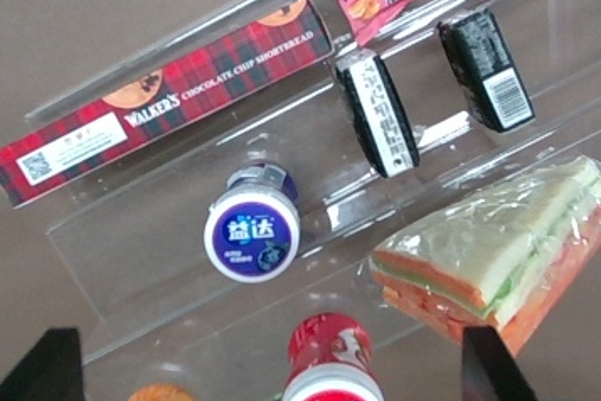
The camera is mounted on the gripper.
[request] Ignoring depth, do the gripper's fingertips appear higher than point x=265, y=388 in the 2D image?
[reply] yes
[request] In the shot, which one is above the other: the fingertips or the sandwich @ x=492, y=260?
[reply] the sandwich @ x=492, y=260
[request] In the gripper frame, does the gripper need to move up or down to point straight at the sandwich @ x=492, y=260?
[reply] down
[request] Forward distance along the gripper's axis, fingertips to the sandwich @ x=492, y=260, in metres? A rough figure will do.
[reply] 0.14 metres
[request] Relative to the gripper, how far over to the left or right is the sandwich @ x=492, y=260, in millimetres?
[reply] 90 millimetres to the right
